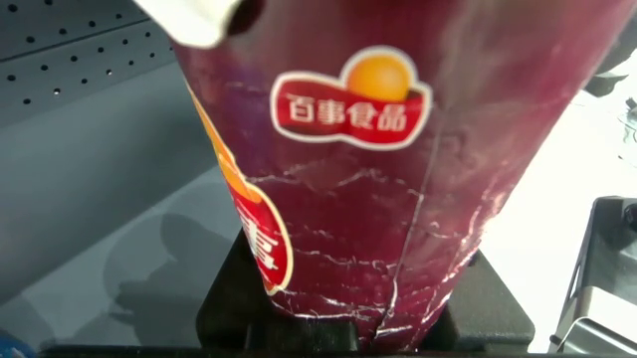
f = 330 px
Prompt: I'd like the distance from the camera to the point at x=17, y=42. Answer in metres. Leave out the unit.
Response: 0.235

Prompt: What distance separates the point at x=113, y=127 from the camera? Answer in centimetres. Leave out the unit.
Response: 28.8

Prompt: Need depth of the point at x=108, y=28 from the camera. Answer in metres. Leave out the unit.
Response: 0.279

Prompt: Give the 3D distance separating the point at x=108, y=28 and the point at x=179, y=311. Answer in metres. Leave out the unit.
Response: 0.245

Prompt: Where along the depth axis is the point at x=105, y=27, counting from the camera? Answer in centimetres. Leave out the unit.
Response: 27.6

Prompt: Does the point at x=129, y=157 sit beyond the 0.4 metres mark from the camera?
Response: No.

